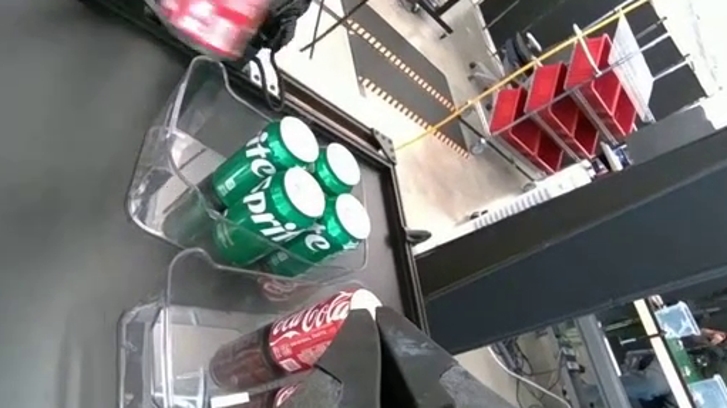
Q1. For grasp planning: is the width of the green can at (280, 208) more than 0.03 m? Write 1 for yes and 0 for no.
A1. 1

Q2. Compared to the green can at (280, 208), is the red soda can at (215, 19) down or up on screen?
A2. up

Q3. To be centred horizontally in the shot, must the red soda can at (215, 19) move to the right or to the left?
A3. right

